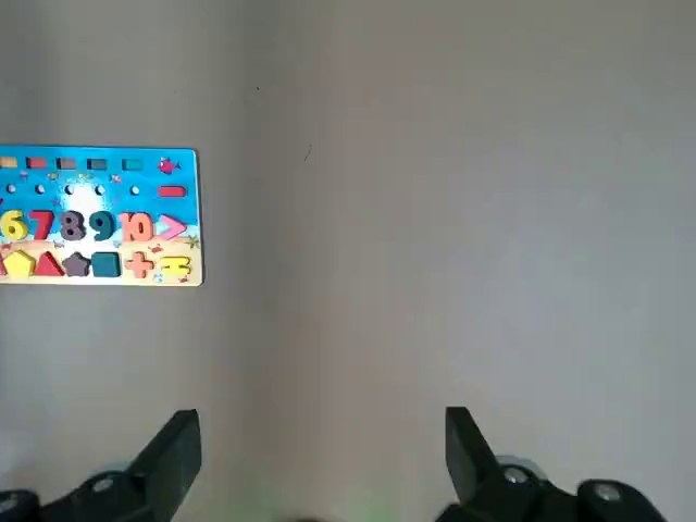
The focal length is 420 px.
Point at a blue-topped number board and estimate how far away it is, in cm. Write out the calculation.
Position in the image: (92, 214)
Endpoints: (100, 284), (102, 147)
Apparent size = √((102 - 100)² + (284 - 147)²) = 137 px
True size ≈ 17.8 cm
Distance = focal length · true size / apparent size = 420 · 17.8 / 137 = 54.6 cm
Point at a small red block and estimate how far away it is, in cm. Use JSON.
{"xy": [47, 266], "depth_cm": 55.3}
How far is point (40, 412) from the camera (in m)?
0.599
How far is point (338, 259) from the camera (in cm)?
55.7
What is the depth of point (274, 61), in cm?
50.6
